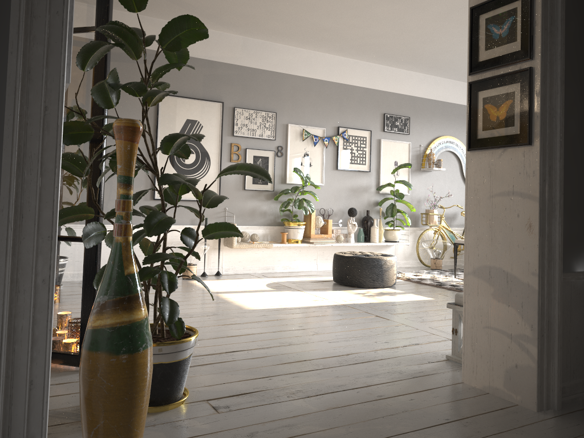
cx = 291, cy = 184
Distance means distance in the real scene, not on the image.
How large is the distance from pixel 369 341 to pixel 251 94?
3972 millimetres

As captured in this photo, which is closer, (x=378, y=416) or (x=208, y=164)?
(x=378, y=416)

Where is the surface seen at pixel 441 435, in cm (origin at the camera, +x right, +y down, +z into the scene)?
(58, 97, 195)

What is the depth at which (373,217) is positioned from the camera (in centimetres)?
736

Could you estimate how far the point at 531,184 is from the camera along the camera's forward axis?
228 centimetres

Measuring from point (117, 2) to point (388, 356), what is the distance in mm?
4578

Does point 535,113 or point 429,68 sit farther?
point 429,68

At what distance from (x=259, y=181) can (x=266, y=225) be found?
0.58 meters

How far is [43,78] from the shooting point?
1.28 metres

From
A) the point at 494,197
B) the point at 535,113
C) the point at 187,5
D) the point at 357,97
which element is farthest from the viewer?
the point at 357,97

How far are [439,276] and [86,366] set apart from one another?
18.6ft

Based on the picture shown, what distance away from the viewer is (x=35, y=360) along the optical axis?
1.26 metres

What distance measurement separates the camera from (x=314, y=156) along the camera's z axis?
687 cm

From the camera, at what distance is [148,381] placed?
5.05 feet

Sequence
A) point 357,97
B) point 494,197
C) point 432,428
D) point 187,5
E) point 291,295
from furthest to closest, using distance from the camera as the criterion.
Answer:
point 357,97
point 187,5
point 291,295
point 494,197
point 432,428

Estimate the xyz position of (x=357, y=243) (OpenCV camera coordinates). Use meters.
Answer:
(0.89, 0.80, 6.84)

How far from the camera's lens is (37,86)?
127 cm

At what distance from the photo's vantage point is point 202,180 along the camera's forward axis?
6.08 metres

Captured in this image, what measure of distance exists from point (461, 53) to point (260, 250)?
3779mm

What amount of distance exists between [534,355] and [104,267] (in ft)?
6.37

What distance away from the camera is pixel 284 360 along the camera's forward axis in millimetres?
2839

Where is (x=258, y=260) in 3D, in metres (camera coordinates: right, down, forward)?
(-0.43, 0.97, 6.45)

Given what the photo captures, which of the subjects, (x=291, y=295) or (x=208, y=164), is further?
(x=208, y=164)
